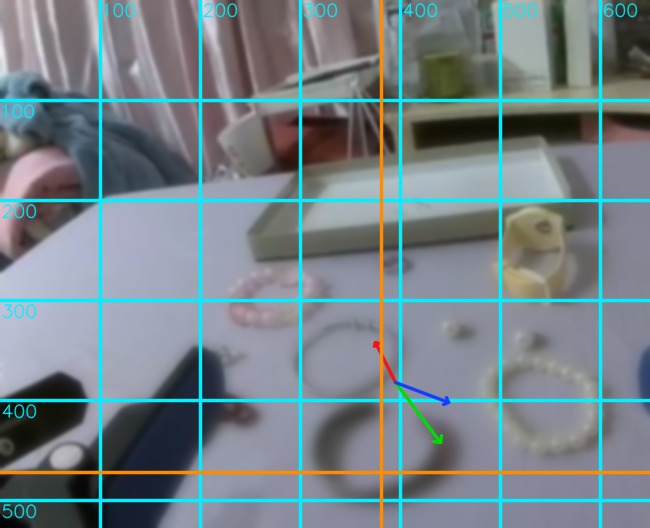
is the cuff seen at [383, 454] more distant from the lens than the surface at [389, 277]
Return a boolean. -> false
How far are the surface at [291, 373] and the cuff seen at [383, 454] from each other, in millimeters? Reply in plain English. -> Just about 98 millimeters.
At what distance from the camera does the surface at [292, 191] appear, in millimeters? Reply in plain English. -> Looks like 587 millimeters.
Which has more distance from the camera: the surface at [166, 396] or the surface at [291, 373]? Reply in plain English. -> It would be the surface at [291, 373].
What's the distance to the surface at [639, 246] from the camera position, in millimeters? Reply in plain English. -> Roughly 337 millimeters.
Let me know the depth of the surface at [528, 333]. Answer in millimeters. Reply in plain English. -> The depth is 284 millimeters.
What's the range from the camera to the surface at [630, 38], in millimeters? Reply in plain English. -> About 903 millimeters.
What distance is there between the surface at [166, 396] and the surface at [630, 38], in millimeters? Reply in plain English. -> Close to 1211 millimeters.
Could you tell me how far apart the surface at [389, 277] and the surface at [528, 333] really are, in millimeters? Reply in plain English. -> About 139 millimeters, straight-line.
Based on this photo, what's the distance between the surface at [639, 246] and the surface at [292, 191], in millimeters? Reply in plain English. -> The distance is about 386 millimeters.
